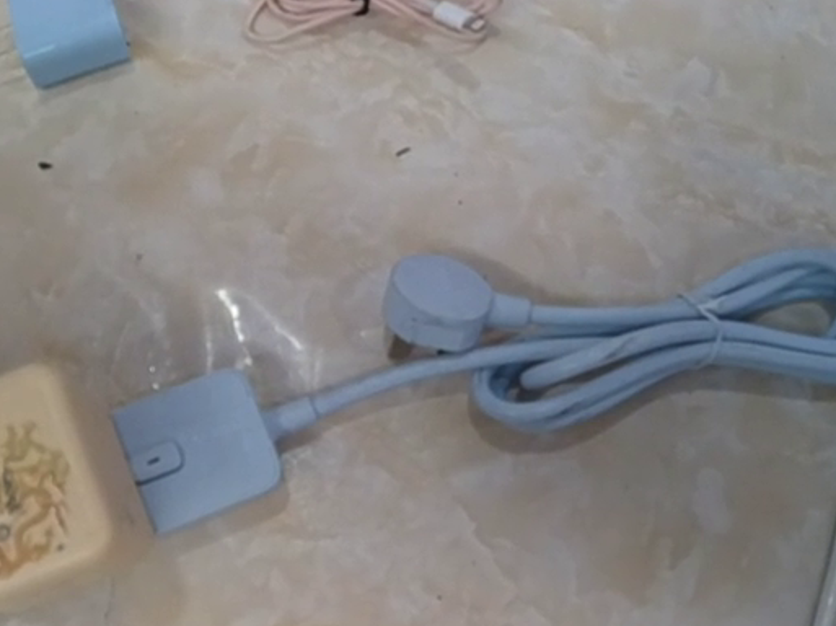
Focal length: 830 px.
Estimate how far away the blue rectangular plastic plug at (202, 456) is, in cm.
27.7
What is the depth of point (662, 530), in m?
0.30
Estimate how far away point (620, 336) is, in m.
0.28
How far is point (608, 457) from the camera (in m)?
0.30
